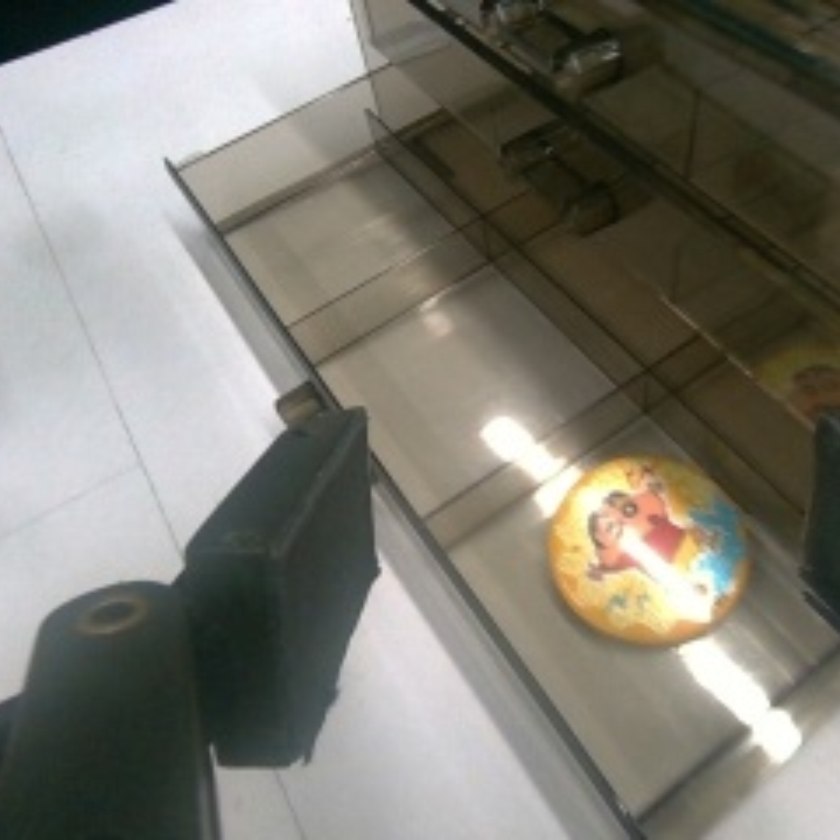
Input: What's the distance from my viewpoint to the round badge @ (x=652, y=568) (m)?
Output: The distance between the lens and the round badge @ (x=652, y=568) is 0.167m.
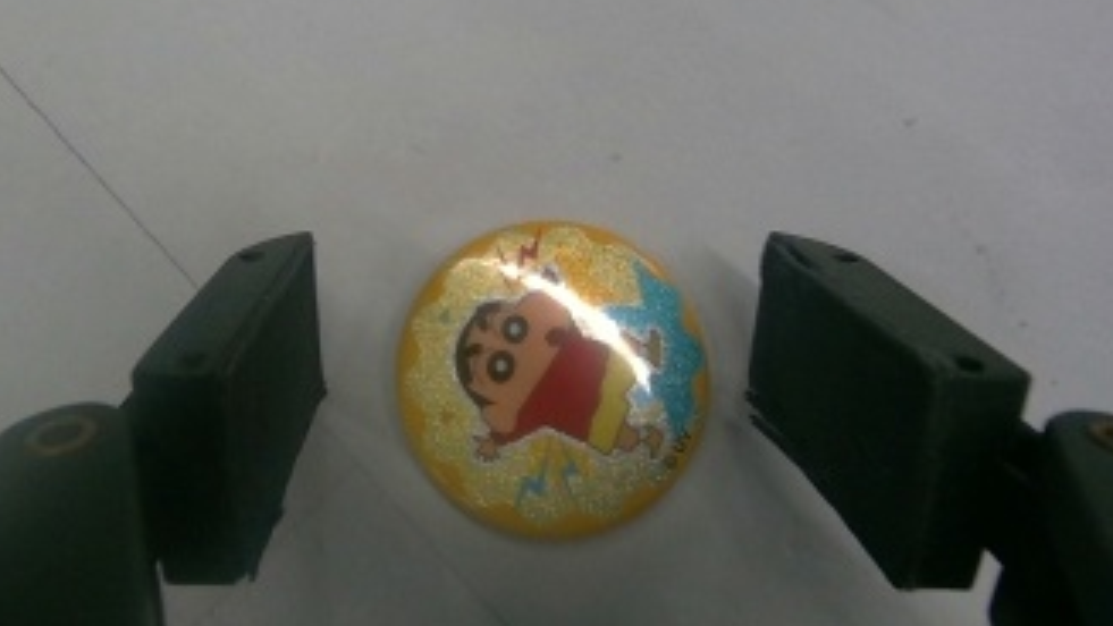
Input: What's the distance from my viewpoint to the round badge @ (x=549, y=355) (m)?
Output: The distance between the lens and the round badge @ (x=549, y=355) is 0.101m.
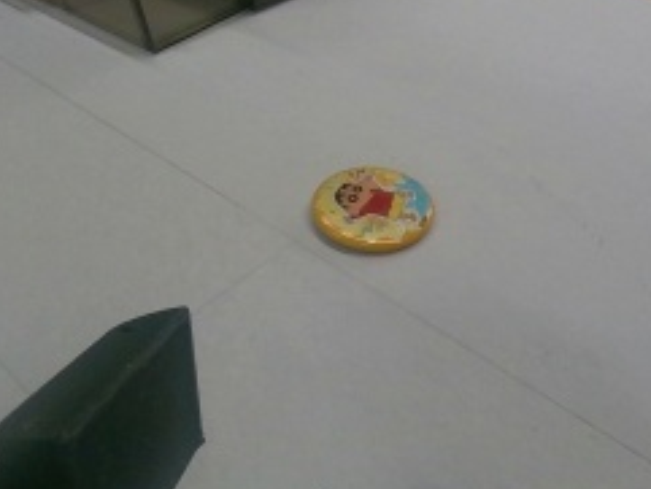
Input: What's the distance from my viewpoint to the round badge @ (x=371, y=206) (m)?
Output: The distance between the lens and the round badge @ (x=371, y=206) is 0.211m.
